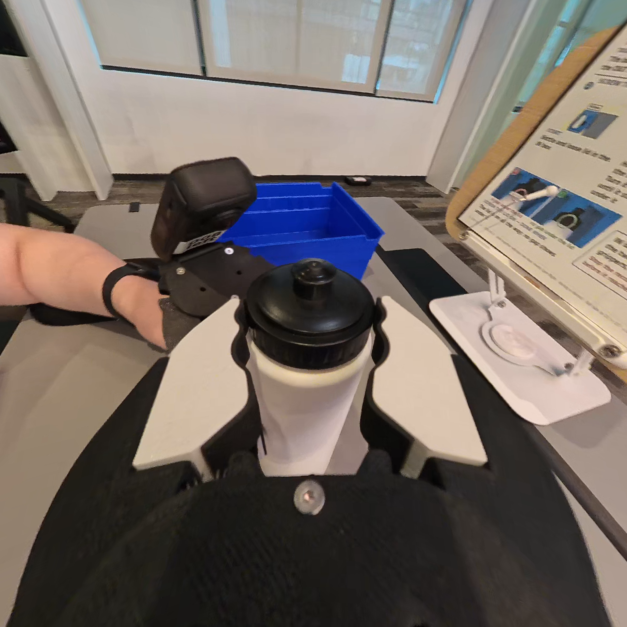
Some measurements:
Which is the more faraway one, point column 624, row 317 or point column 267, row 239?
point column 267, row 239
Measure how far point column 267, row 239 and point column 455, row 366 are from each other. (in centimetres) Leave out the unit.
51.4
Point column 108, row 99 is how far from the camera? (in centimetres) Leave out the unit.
200.4
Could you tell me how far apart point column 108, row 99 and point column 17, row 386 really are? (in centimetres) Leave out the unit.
271.8
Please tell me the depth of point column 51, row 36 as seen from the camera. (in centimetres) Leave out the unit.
166.5
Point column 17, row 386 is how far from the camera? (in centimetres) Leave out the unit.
29.2
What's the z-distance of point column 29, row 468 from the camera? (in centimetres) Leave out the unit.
24.1
